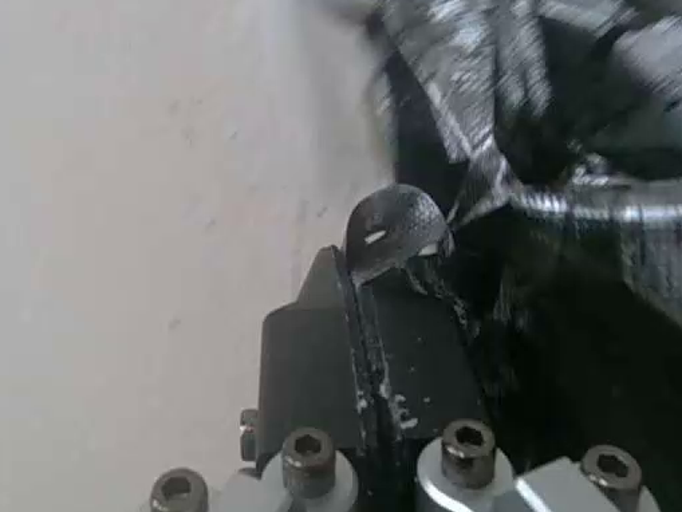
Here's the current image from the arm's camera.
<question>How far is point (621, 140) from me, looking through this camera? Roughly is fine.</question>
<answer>12 cm.</answer>
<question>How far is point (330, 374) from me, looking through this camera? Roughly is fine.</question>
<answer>11 cm.</answer>
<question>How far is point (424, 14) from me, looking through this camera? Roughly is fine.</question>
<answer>13 cm.</answer>
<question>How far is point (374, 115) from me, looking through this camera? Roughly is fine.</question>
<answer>18 cm.</answer>
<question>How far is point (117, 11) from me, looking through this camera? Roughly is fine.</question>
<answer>22 cm.</answer>
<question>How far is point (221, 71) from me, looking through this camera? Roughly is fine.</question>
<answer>21 cm.</answer>
